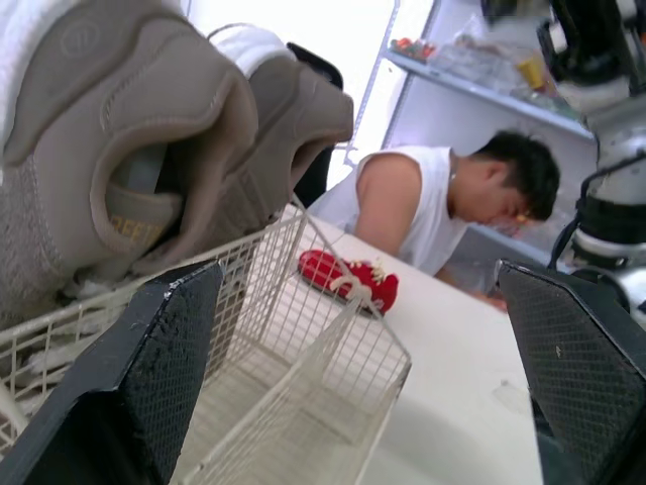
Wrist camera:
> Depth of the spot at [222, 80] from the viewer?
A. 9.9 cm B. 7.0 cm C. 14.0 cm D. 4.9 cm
C
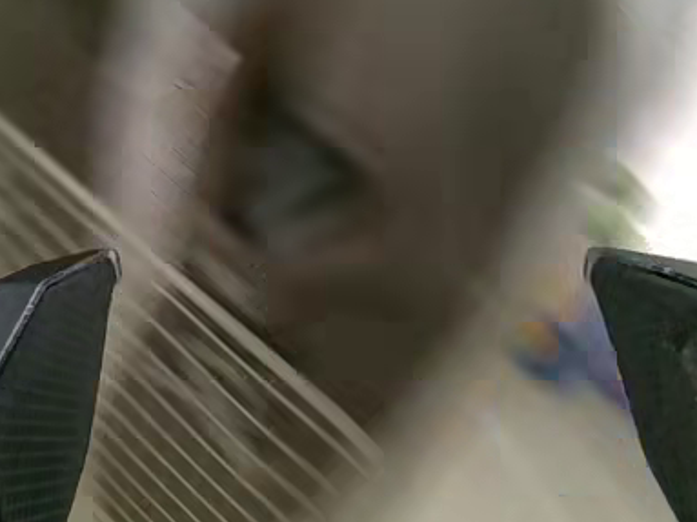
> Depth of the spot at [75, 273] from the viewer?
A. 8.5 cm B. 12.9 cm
A
